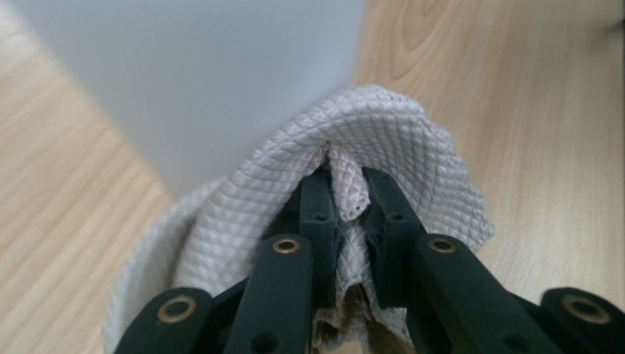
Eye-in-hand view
Given 90 mm, is the spot at pixel 389,33 nearer the camera than that?
A) Yes B) No
Answer: B) No
Which object lies further away from the lens, the spot at pixel 550,189 or the spot at pixel 420,25?
A) the spot at pixel 420,25 B) the spot at pixel 550,189
Answer: A) the spot at pixel 420,25
Of the two, the spot at pixel 316,233 and the spot at pixel 552,130, which is closest to the camera?
A) the spot at pixel 316,233 B) the spot at pixel 552,130
Answer: A) the spot at pixel 316,233
Work out how far the spot at pixel 360,117 is from the camera's viewpoint.
A) 153 mm B) 85 mm C) 48 mm D) 27 mm
Answer: B) 85 mm
Depth to the spot at pixel 310,129, please.
A) 47 mm B) 167 mm C) 25 mm D) 88 mm
Answer: D) 88 mm
